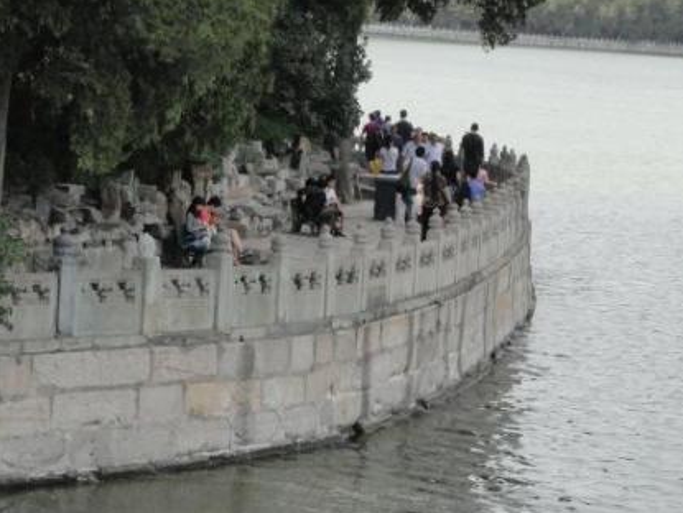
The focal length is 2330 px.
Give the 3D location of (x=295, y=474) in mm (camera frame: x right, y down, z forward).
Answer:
(-545, 2579, 27496)

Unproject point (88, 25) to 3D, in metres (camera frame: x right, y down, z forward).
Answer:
(-3.15, -2.87, 28.88)

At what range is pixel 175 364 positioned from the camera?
26492mm

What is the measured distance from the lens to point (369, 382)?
98.4 feet

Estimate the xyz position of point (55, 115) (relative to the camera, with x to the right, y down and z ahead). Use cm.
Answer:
(-378, -186, 3067)

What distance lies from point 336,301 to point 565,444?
5.28 m

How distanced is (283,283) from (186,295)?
1636 mm

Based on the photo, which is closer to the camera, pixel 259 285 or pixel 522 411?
pixel 259 285

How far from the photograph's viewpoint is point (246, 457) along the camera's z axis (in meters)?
27.5

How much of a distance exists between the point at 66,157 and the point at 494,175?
58.3ft

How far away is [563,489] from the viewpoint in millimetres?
29665

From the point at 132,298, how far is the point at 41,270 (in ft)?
5.50

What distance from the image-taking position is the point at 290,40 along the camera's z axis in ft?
149

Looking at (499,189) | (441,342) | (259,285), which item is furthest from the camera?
(499,189)

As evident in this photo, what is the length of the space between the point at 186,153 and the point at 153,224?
1752 millimetres

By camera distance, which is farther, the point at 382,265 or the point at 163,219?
the point at 163,219

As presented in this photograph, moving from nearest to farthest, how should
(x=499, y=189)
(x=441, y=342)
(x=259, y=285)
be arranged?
(x=259, y=285), (x=441, y=342), (x=499, y=189)

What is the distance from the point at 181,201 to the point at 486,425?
660 cm

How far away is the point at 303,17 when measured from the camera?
4600 cm

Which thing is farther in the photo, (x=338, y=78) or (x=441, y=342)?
(x=338, y=78)

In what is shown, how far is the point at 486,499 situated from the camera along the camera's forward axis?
28.6 metres

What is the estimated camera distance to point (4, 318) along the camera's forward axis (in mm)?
24392

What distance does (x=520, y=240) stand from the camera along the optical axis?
144 feet
